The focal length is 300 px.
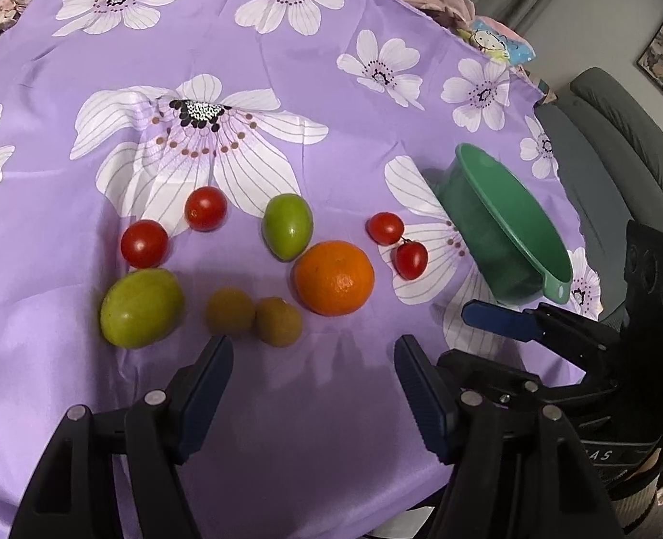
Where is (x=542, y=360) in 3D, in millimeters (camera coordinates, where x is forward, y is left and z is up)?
(248, -231, -99)

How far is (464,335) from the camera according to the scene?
216 mm

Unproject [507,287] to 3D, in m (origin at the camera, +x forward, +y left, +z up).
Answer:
(0.245, -0.168, -0.017)

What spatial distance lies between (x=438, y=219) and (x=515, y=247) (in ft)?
0.260

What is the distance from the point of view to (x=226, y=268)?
0.172 metres

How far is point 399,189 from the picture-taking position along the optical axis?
278 millimetres

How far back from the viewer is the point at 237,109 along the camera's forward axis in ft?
0.707

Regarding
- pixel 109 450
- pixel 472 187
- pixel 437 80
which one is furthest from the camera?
pixel 437 80

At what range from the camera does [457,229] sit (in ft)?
0.858

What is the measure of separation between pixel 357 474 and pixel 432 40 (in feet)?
2.622

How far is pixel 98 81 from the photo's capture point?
19.1 cm

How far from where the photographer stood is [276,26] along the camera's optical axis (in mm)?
411

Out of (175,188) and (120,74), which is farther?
(120,74)

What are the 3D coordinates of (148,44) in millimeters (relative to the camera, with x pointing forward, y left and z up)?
(265, 257, 321)

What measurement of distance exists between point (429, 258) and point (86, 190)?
263 millimetres

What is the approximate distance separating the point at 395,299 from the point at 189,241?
0.152 meters

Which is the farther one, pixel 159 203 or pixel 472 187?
pixel 472 187

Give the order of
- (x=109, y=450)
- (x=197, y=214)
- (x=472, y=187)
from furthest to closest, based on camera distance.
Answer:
(x=472, y=187)
(x=197, y=214)
(x=109, y=450)

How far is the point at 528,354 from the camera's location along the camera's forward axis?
0.240 metres

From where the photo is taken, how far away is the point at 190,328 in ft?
0.463

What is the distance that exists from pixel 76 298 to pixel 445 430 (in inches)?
5.76

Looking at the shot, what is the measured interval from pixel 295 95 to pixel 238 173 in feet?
0.614

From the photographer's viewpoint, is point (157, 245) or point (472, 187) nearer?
point (157, 245)
